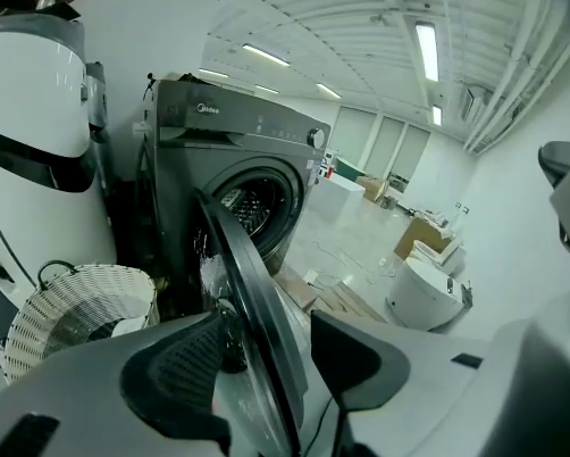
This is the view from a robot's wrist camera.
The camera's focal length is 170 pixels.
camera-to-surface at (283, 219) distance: 78.8cm
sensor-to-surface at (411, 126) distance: 472.5cm
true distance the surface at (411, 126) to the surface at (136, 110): 710.6cm
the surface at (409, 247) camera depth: 240.4cm
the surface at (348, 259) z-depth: 209.5cm
